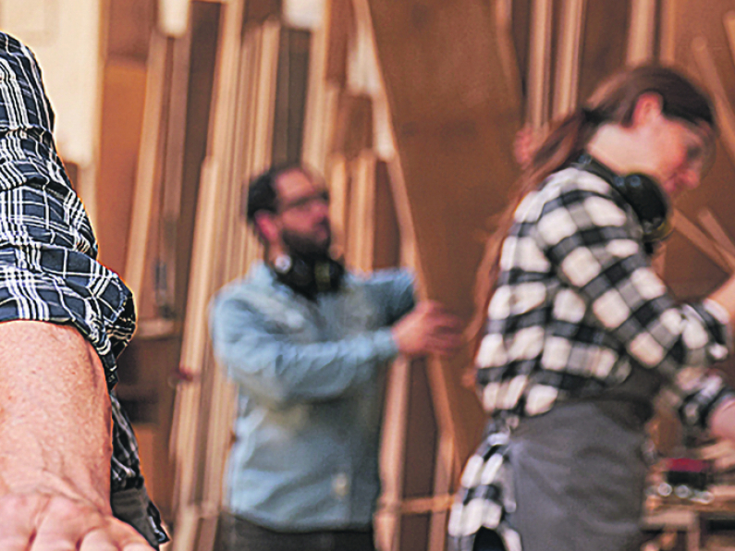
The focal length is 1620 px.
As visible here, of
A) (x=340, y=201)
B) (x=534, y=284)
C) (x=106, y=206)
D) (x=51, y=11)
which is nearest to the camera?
(x=534, y=284)

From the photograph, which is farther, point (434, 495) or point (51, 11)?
point (51, 11)

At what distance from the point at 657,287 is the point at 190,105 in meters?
4.18

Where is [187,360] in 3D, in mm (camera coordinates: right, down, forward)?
(-680, 319, 6079)

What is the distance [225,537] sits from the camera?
166 inches

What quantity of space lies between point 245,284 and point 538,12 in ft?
3.64

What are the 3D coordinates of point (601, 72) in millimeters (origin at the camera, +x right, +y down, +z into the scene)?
(622, -541, 4316)

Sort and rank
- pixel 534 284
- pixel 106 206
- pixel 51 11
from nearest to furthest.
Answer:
pixel 534 284
pixel 106 206
pixel 51 11

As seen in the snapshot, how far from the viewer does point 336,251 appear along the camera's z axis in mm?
5104

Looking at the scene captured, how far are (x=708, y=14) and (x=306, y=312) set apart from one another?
1.28 meters

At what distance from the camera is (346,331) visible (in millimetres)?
4305

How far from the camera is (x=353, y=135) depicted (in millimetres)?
5375

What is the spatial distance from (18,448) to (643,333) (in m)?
1.80

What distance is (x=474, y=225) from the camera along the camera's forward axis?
4.42 meters

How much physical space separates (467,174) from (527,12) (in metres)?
0.53

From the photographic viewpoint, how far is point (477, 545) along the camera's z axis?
289 cm

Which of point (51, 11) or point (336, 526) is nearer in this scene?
point (336, 526)

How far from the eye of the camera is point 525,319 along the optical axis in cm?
282

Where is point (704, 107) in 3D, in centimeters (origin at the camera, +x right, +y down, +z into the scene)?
(62, -31, 298)

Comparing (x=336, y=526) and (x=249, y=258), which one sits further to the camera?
(x=249, y=258)

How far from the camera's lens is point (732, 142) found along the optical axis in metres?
4.07

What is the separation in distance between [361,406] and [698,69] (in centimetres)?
121

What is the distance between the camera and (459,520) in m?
2.90
